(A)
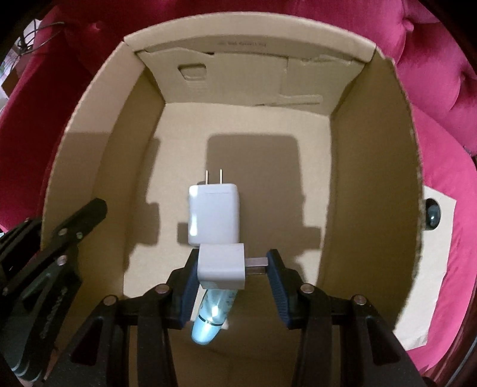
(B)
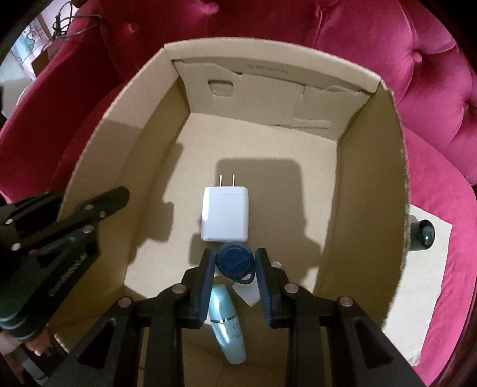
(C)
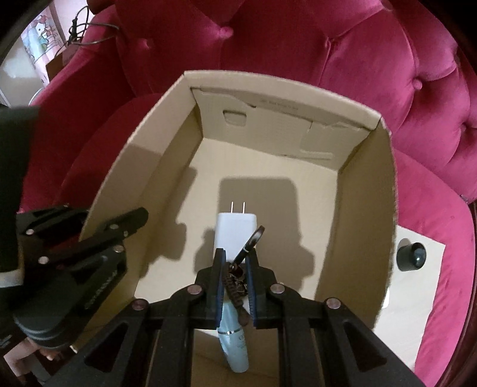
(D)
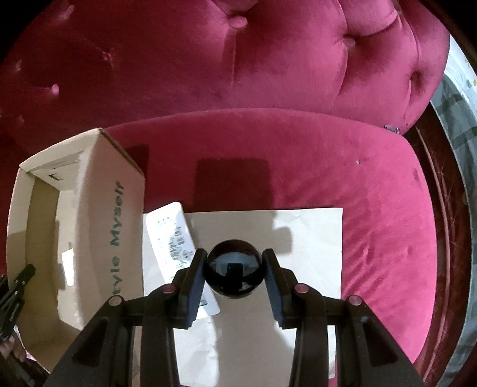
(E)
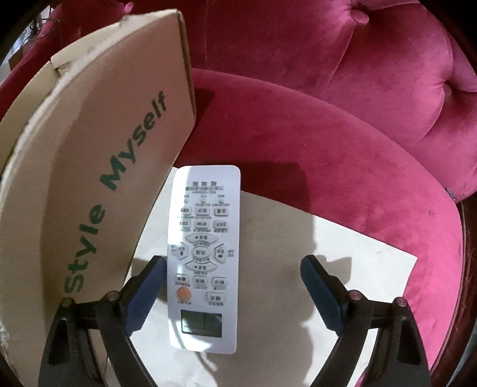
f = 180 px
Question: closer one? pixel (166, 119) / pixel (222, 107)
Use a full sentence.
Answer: Comparing how far pixel (166, 119) and pixel (222, 107) are from the camera, the nearer is pixel (166, 119).

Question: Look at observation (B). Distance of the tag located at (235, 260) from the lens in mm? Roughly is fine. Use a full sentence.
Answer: The estimated depth of the tag located at (235, 260) from the camera is 119 millimeters.

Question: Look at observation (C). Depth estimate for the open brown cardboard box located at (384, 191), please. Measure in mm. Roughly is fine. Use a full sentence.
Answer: The picture puts the open brown cardboard box located at (384, 191) at a depth of 108 millimeters.

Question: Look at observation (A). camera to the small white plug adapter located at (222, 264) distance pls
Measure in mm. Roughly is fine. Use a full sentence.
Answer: The small white plug adapter located at (222, 264) sits 103 millimeters from the camera.

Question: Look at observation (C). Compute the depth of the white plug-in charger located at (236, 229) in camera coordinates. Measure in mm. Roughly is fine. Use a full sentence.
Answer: Looking through the camera, the white plug-in charger located at (236, 229) is about 182 millimeters away.

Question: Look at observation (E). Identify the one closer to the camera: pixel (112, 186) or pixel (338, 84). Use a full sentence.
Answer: Of pixel (112, 186) and pixel (338, 84), the one in front from the camera's view is pixel (112, 186).

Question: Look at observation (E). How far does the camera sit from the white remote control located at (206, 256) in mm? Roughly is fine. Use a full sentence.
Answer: The distance from the camera to the white remote control located at (206, 256) comes out to 111 millimeters.

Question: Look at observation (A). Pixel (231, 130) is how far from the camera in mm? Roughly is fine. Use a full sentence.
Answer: The z-distance from the camera to pixel (231, 130) is 184 millimeters.

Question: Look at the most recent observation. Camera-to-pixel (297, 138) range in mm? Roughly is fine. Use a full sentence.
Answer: The scene depth at pixel (297, 138) is 167 millimeters.

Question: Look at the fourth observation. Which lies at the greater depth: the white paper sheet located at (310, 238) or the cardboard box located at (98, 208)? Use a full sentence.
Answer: Between the white paper sheet located at (310, 238) and the cardboard box located at (98, 208), the greater distance from the camera belongs to the white paper sheet.

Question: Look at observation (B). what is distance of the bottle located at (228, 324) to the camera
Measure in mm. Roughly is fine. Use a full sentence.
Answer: The bottle located at (228, 324) is at a depth of 138 millimeters.

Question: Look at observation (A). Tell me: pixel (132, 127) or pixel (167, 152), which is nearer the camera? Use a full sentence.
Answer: The nearer to the camera, of pixel (132, 127) and pixel (167, 152), is pixel (132, 127).

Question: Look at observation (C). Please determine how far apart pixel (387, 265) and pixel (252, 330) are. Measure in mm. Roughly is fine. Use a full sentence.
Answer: The actual distance between pixel (387, 265) and pixel (252, 330) is close to 151 millimeters.

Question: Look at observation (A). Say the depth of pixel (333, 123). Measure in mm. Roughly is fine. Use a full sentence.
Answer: Seen from the camera, pixel (333, 123) lies at a depth of 169 millimeters.

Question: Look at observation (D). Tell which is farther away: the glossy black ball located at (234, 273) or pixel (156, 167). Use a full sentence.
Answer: Of the glossy black ball located at (234, 273) and pixel (156, 167), the one with the larger depth is pixel (156, 167).

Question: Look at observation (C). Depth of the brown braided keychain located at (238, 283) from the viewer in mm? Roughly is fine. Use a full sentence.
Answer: The scene depth at the brown braided keychain located at (238, 283) is 124 millimeters.

